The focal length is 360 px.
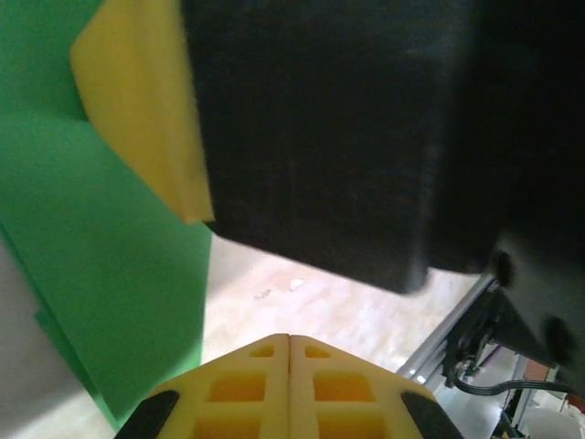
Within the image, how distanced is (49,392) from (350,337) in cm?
13.1

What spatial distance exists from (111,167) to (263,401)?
5.7cm

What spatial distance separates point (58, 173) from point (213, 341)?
6.8 cm

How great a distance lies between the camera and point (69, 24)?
65mm

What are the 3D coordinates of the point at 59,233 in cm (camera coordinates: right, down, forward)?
(-4.7, 0.2, 7.3)

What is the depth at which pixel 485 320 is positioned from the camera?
0.347 metres

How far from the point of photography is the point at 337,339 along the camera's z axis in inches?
6.70

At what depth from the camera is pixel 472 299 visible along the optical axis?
32.7cm

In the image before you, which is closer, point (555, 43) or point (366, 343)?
point (555, 43)

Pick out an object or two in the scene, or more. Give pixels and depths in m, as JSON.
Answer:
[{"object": "green paper", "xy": [101, 274], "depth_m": 0.077}]

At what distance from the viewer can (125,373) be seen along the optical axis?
93mm

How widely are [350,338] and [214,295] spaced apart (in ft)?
0.314

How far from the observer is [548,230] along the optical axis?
48 mm

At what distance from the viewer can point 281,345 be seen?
85 millimetres

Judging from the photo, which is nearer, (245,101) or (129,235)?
(245,101)

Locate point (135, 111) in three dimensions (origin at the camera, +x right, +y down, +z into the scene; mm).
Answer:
(-21, -15, 49)

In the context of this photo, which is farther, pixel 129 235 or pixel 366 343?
pixel 366 343

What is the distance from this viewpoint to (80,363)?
0.278ft
